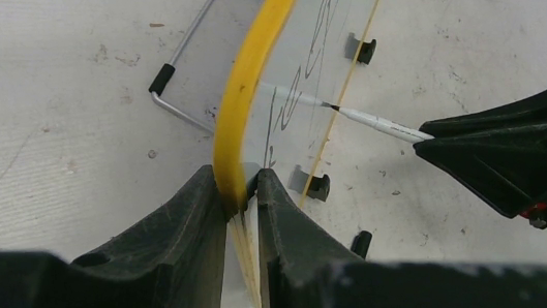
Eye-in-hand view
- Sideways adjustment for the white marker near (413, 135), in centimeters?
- right 12 centimeters
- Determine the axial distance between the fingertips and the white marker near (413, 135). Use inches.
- 5 inches
